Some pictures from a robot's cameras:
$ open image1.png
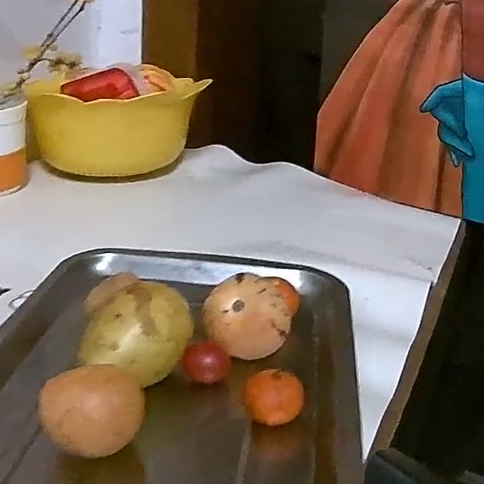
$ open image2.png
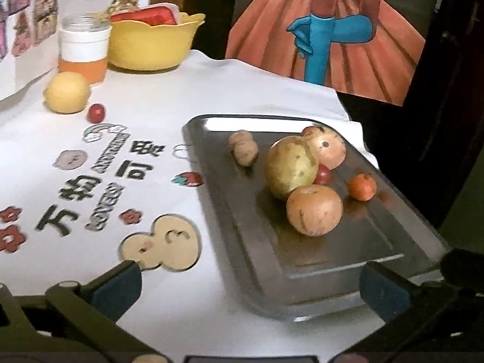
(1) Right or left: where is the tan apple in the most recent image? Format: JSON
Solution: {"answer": "right"}
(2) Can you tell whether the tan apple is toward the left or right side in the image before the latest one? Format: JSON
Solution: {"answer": "left"}
